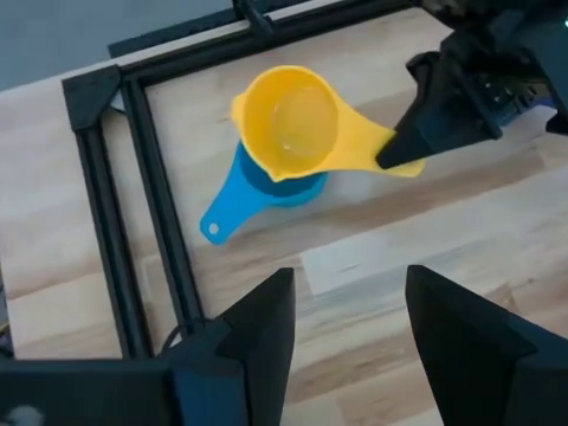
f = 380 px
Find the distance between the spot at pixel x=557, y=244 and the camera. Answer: 35.7 cm
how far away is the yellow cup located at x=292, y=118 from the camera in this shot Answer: 29.0 cm
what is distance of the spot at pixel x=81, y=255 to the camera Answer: 39.9 cm
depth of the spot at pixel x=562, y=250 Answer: 35.6 cm
